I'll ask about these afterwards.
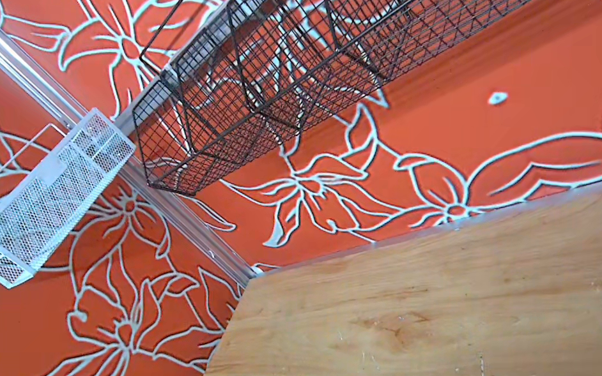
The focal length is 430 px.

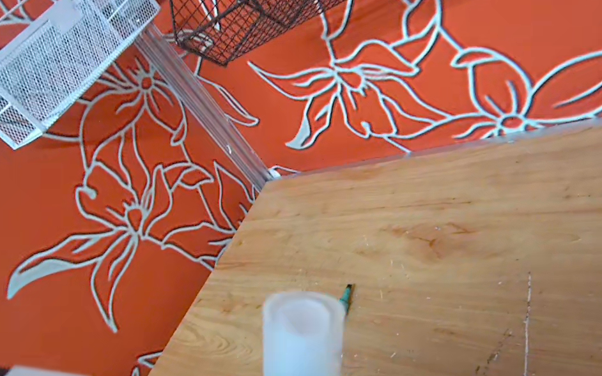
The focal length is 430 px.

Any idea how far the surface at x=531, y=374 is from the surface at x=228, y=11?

568 millimeters

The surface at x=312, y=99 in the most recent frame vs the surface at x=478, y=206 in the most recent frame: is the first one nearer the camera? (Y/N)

N

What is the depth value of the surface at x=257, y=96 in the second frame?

786 millimeters

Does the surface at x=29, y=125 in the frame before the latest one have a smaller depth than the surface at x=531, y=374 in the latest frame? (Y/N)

N

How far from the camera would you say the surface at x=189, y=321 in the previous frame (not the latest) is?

855 millimeters

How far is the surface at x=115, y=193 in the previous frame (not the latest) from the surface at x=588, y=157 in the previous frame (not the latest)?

763 millimeters

